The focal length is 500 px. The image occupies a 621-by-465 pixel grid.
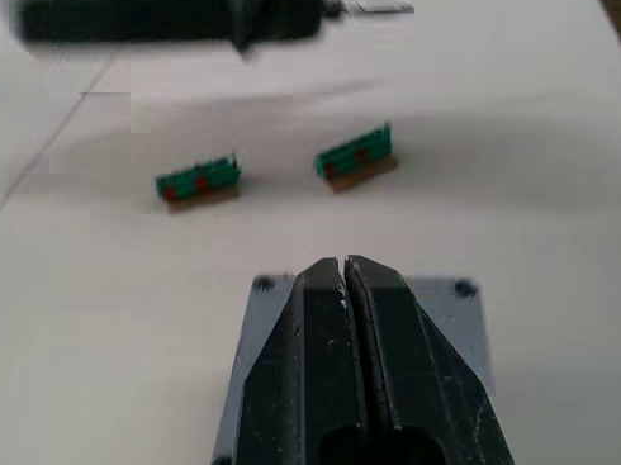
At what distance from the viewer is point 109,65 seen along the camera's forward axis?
40.9 cm

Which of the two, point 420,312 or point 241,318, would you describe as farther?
point 241,318

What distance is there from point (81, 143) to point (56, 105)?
0.209ft

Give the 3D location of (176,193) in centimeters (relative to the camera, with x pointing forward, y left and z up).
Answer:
(28.2, 7.6, 2.2)

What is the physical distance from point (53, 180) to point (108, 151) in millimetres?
39

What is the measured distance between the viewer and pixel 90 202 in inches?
11.71

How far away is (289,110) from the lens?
0.337 meters

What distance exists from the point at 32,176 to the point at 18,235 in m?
0.053

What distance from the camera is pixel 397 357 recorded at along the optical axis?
0.211ft

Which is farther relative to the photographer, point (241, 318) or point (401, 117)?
point (401, 117)

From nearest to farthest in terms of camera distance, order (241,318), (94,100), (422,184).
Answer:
1. (241,318)
2. (422,184)
3. (94,100)

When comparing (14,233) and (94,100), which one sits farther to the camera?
(94,100)

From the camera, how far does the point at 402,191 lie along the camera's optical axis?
280 millimetres

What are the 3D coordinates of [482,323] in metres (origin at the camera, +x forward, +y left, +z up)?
(0.155, -0.053, -0.028)

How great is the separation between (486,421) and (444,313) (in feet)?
0.325

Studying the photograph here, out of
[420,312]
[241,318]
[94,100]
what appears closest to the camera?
[420,312]

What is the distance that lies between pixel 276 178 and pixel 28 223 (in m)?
0.151

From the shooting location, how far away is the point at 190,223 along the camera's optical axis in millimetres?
277

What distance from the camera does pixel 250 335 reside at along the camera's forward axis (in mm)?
154

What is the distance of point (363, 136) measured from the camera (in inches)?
11.24

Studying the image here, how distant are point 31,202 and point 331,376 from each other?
0.301 m

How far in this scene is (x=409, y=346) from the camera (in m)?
0.066

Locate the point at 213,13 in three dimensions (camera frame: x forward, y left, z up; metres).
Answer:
(0.243, 0.048, 0.108)
